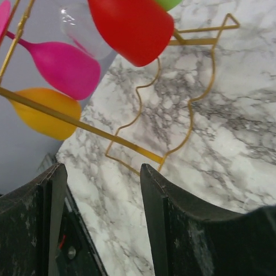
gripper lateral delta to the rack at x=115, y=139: 1.5cm to the right
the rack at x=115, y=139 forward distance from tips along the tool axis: 18.9cm
